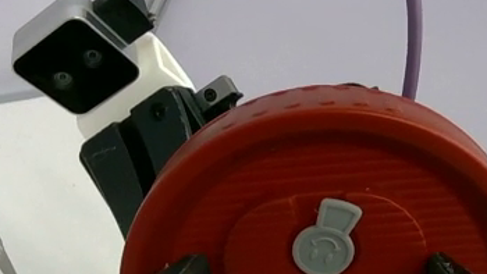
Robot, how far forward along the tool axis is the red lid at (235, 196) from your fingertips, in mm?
about 9 mm
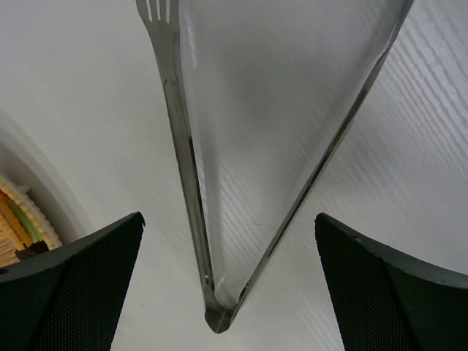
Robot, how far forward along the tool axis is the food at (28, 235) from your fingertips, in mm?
about 36 mm
